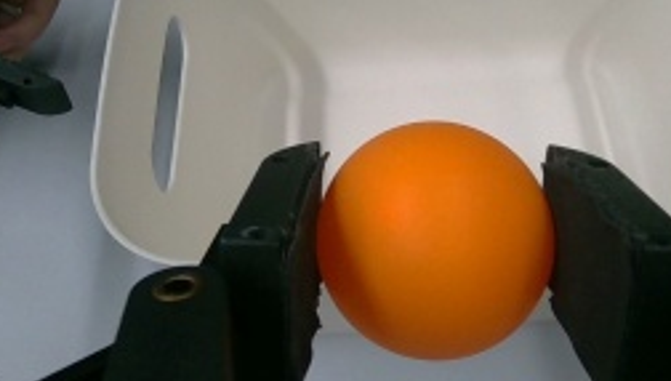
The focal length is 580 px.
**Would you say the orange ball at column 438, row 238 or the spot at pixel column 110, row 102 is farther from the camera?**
spot at pixel column 110, row 102

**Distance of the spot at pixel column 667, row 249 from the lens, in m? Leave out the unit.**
0.066

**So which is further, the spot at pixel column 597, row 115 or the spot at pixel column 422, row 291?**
spot at pixel column 597, row 115

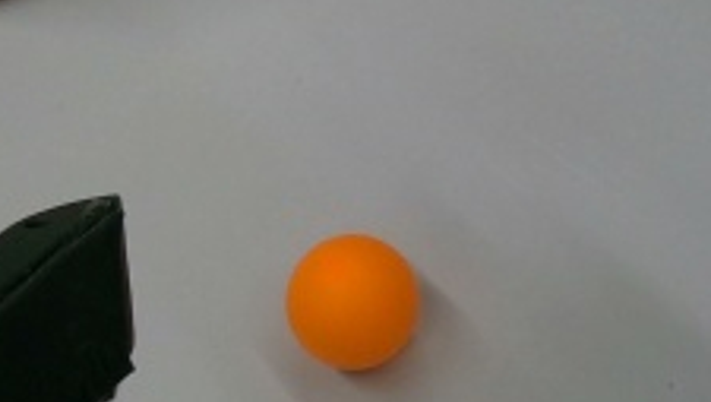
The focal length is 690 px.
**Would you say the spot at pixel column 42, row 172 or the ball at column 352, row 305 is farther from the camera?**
spot at pixel column 42, row 172

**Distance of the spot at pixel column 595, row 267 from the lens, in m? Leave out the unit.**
0.234

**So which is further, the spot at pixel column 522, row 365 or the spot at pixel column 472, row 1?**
spot at pixel column 472, row 1

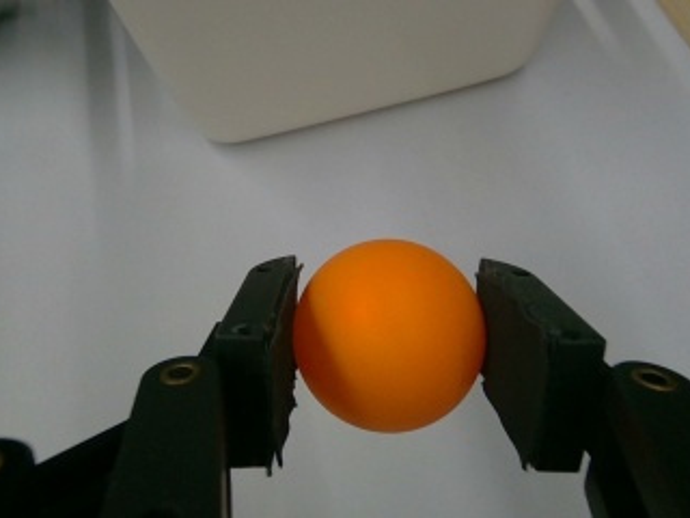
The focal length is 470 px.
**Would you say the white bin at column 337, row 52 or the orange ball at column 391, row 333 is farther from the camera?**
white bin

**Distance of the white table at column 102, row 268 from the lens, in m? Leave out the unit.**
0.292

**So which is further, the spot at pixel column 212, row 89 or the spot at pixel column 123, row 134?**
spot at pixel column 123, row 134

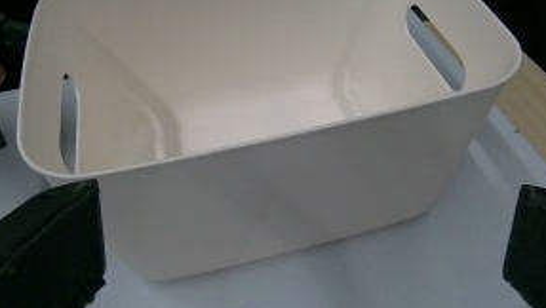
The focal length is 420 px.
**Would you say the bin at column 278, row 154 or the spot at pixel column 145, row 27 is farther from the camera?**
spot at pixel column 145, row 27

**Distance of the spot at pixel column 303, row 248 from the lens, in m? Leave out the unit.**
0.298

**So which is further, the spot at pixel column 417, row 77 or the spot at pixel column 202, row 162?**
spot at pixel column 417, row 77

